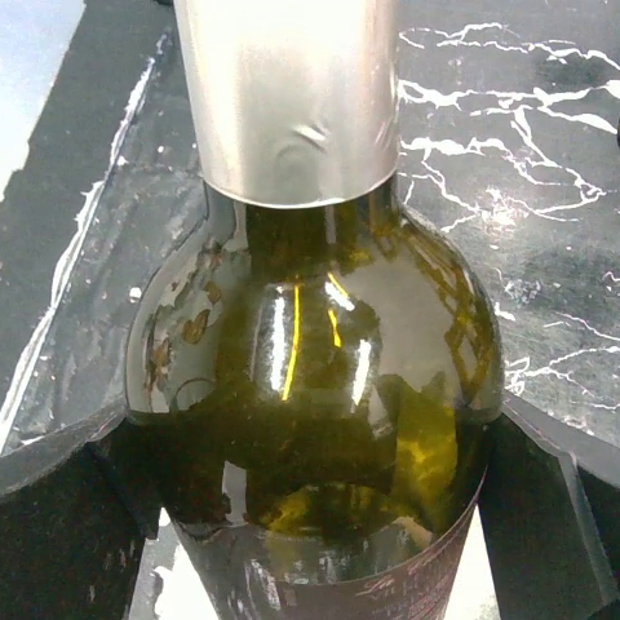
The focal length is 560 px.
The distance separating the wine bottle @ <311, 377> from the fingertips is 6.7 centimeters.
